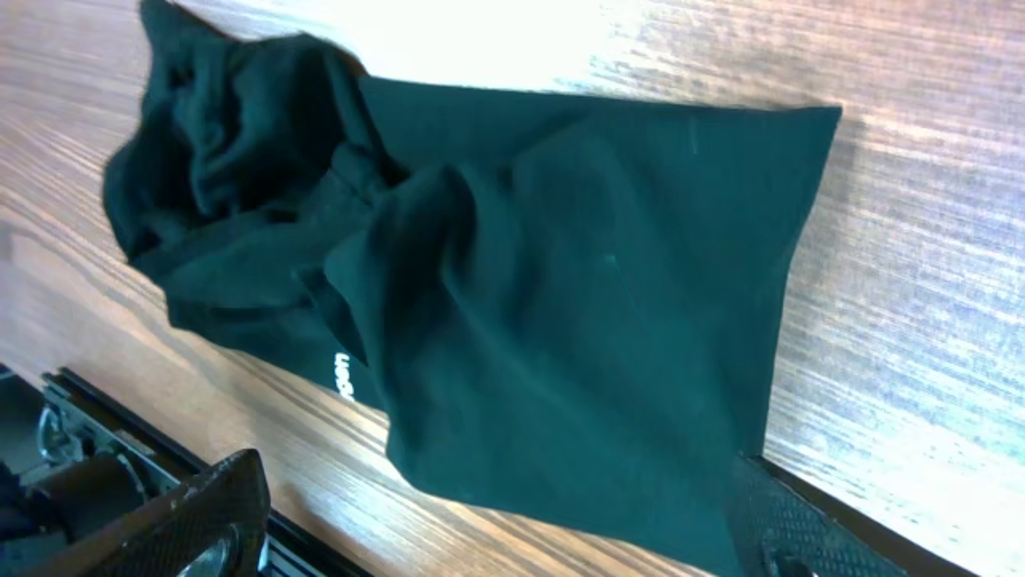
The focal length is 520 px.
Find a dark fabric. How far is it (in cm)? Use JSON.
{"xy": [524, 246], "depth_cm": 19.3}
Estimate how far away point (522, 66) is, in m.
0.22
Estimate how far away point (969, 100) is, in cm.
16.4
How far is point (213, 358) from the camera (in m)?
0.38
